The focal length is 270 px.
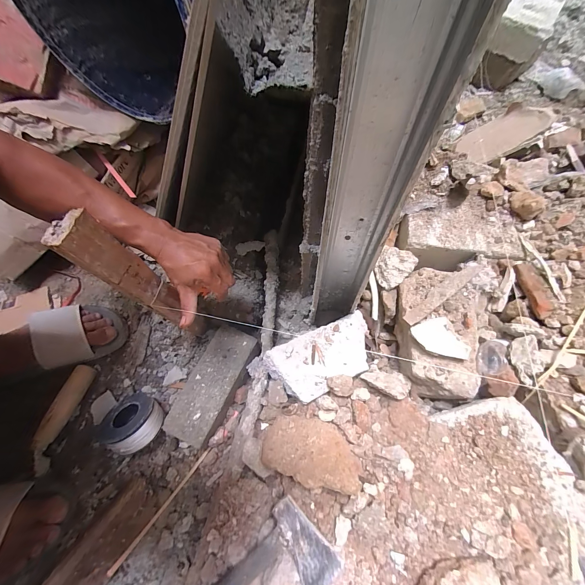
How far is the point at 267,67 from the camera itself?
0.905 meters

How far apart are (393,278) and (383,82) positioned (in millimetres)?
319

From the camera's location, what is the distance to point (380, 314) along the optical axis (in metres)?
0.497

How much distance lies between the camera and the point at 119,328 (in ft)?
1.780

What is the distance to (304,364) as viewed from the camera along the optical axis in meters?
0.409

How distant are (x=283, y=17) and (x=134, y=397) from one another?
148.9 centimetres

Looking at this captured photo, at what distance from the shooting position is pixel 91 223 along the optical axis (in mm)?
266

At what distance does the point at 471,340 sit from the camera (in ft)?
1.337

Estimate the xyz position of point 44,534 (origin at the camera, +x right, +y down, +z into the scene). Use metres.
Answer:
(-0.342, 0.334, 0.378)

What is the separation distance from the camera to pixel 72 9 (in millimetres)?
485

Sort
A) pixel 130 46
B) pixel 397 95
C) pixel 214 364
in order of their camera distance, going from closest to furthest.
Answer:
pixel 397 95
pixel 214 364
pixel 130 46

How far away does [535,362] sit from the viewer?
381mm

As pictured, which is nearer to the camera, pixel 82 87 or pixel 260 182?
pixel 82 87

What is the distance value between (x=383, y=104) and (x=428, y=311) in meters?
0.309

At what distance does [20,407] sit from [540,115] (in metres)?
1.133

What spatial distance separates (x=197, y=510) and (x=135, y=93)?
747 millimetres

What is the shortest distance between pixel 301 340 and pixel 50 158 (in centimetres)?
39.2

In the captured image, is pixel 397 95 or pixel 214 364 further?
pixel 214 364

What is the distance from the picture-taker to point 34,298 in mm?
558

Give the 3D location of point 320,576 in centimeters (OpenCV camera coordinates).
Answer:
(3.1, 31.6, 30.5)

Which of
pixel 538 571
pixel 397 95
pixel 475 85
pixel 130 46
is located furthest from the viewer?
pixel 475 85

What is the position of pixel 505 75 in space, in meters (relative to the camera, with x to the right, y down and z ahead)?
(0.620, -0.629, 0.794)

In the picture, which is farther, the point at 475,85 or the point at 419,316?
the point at 475,85
